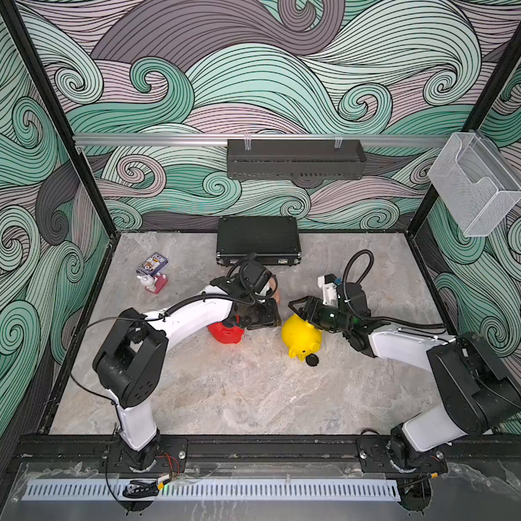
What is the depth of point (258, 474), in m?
0.729
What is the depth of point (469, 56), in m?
0.809
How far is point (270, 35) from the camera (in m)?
0.778
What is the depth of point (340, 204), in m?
1.194
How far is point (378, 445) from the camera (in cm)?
75.9
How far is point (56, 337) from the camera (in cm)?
92.8
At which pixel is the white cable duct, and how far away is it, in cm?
(101, 490), 70.9 cm
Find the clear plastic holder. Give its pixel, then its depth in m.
(472, 184), 0.813 m
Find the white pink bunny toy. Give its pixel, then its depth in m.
(154, 284), 1.028 m
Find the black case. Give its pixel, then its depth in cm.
(275, 239), 114.9 cm
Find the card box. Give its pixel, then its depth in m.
(152, 265), 1.108 m
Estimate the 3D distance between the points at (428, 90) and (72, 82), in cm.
97.8
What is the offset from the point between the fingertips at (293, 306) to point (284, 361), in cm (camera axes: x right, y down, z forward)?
-2.8, 15.6, -0.7
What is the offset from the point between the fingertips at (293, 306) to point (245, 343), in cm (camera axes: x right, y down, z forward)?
-13.9, 11.4, 3.1
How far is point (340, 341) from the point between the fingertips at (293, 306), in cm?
18.4
